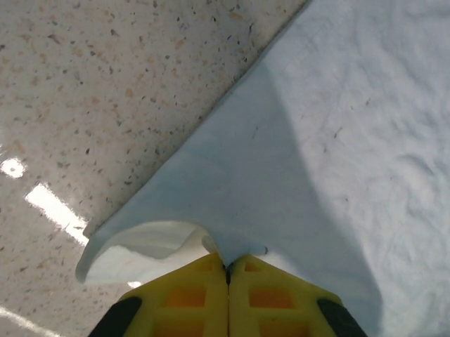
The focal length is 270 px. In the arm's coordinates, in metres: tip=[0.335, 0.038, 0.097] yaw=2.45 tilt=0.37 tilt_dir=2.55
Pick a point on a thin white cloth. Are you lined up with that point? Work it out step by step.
Thin white cloth: at (318, 164)
Where the gripper would land: (177, 167)
Gap right in the picture ~ 0.104 m
Gap up in the picture ~ -0.014 m
Picture right, in the arm's axes = (cos(yaw), sin(yaw)) = (cos(2.45), sin(2.45)) = (-0.770, 0.638)
Picture up, in the arm's axes = (-sin(yaw), cos(yaw)) = (-0.638, -0.770)
Move = gap right * picture right + gap up * picture up = 0.104 * (-0.770, 0.638) + (-0.014) * (-0.638, -0.770) = (-0.071, 0.077) m
Target = tip + move = (0.335, 0.038) + (-0.071, 0.077) = (0.264, 0.115) m
Distance to move = sqrt((-0.071)**2 + 0.077**2) = 0.105 m
Lined up (within 0.02 m)? 0.105 >= 0.02, so no
